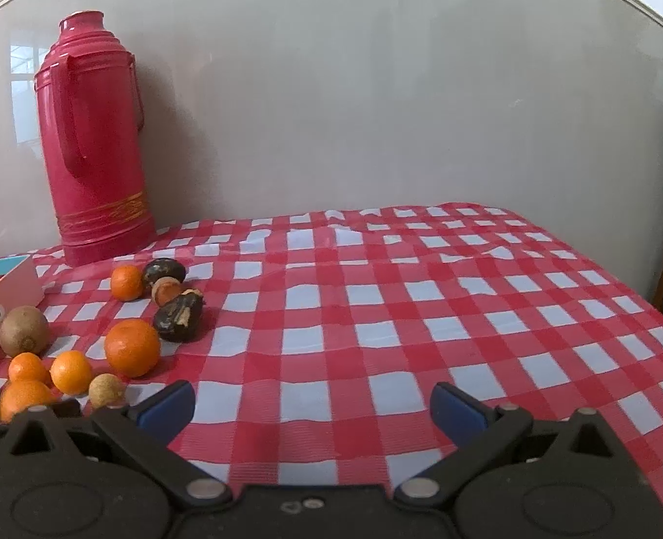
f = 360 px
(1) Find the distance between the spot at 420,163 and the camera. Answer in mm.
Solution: 582 millimeters
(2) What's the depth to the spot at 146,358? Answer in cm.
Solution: 22.1 centimeters
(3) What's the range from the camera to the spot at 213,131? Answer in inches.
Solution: 20.7 inches
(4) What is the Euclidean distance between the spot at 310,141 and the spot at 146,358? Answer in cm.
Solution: 43.2 centimeters
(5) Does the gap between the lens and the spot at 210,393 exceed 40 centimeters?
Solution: No
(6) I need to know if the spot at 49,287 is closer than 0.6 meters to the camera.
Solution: Yes
